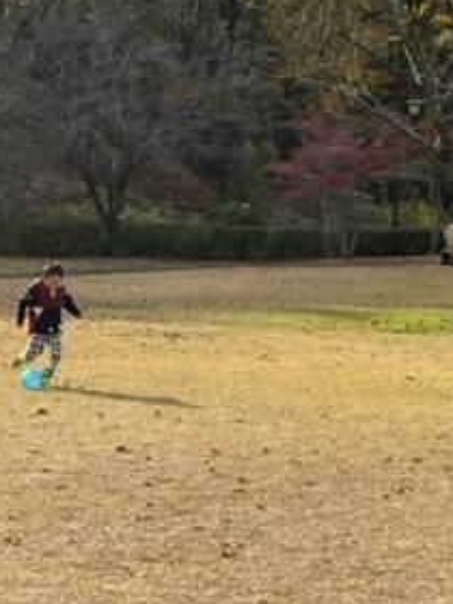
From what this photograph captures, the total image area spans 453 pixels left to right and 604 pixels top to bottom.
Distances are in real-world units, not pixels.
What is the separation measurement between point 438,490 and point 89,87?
29.8m

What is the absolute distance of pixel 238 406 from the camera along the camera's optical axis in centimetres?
1101

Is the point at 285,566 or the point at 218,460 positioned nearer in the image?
the point at 285,566

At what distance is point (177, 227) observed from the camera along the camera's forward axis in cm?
3848

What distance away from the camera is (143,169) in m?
39.4

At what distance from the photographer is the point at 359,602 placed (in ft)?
17.2

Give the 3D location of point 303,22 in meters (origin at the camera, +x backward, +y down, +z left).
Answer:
(-31.77, -6.50, -1.82)

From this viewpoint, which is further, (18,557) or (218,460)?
(218,460)

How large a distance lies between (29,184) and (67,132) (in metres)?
1.93

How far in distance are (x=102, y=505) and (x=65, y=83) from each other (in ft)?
100

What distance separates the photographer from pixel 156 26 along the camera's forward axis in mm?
42199

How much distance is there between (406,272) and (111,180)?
9614mm

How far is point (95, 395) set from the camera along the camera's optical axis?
11.4 m

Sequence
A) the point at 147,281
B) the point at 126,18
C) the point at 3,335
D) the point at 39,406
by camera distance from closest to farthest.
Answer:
the point at 39,406 → the point at 3,335 → the point at 147,281 → the point at 126,18

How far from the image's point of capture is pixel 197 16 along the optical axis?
4494 cm

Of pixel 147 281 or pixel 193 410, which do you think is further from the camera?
pixel 147 281

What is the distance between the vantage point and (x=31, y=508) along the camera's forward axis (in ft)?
22.8

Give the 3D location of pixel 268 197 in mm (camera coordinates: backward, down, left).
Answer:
(-42542, -3290, -1350)

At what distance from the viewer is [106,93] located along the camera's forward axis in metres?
36.1

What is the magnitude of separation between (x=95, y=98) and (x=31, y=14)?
15.8ft

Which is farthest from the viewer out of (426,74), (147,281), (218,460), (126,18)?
(126,18)

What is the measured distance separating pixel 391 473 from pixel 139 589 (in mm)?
3089

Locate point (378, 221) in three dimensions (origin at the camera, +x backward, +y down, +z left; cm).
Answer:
(-4331, -263, -495)
